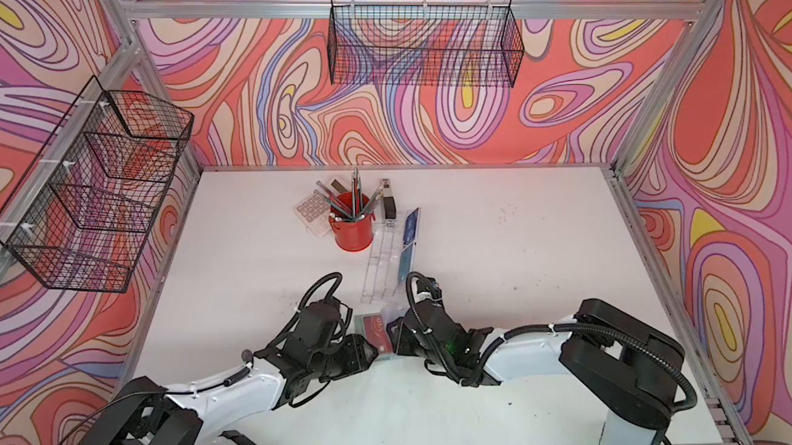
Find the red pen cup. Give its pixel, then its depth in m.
(352, 224), 1.028 m
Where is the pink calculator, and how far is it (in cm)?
(314, 210), 112.2 cm
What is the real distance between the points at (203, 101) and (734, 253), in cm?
122.0
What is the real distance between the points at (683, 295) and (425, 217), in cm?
62.5
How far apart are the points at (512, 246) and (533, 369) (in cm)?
51.8
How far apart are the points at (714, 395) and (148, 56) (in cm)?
139.2
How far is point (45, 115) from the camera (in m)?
0.731
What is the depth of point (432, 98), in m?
1.132
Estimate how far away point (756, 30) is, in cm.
81.8
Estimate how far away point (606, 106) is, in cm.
115.3
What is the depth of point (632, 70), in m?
1.072
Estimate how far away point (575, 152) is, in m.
1.274
